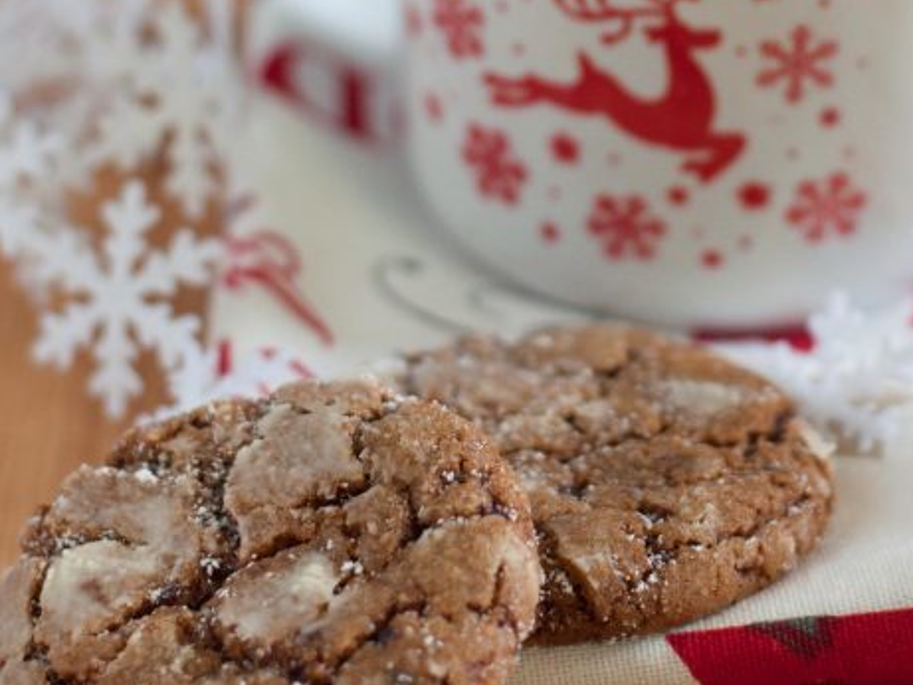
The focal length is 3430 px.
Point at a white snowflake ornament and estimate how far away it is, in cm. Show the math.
Pixel: (119, 297)
Opposite edges: (115, 416), (127, 183)
Size in pixels = sqrt((127 - 115)^2 + (416 - 183)^2) = 233 px
Actual size ≈ 2.9 cm
Depth = focal length * actual size / size in pixels = 3430 * 2.9 / 233 = 42.7 cm
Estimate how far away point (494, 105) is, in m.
0.435
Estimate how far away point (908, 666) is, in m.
0.373
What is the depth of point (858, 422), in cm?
40.4
